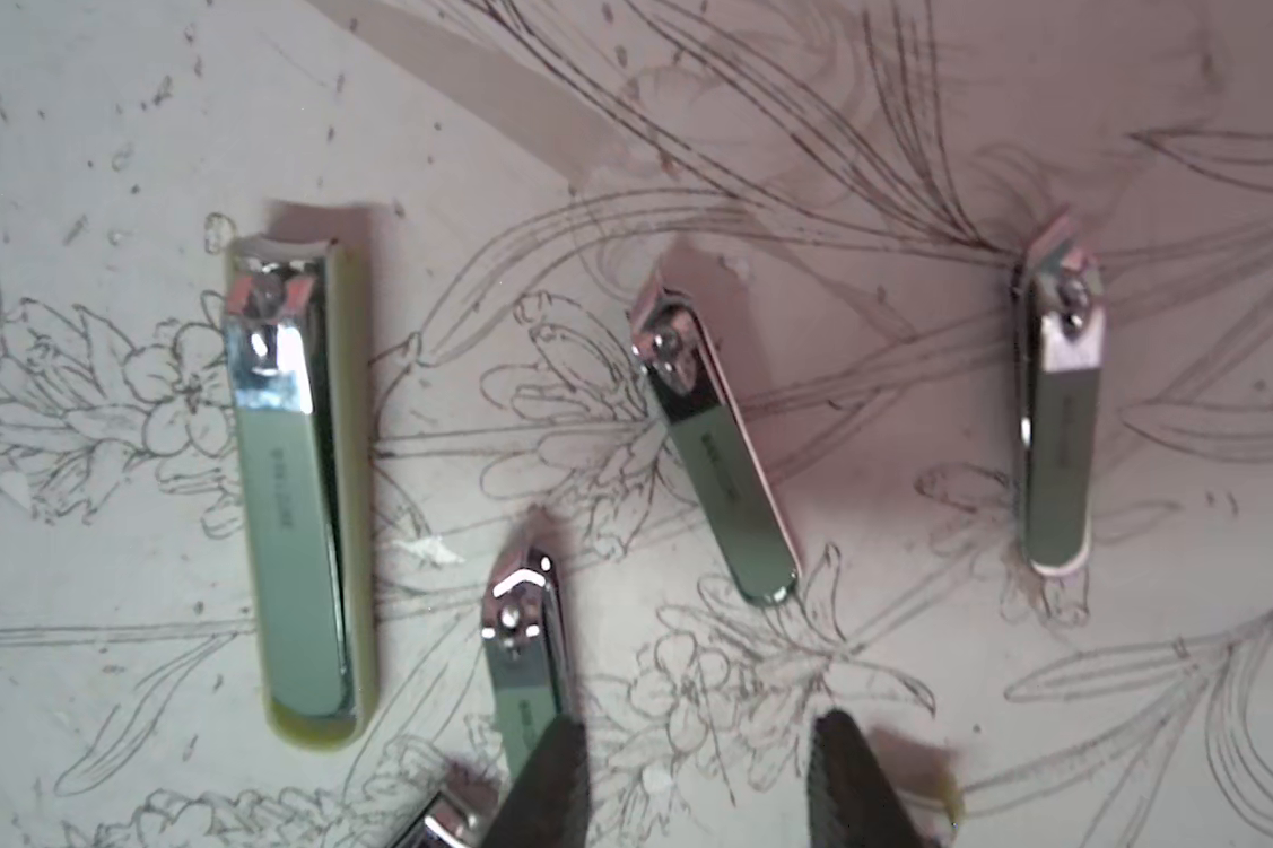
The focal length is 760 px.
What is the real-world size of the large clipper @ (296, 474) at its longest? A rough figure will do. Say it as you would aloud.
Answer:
eight centimetres
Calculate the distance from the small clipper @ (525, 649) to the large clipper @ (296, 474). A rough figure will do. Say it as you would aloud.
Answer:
five centimetres
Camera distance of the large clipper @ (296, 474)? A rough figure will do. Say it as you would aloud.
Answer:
twelve centimetres
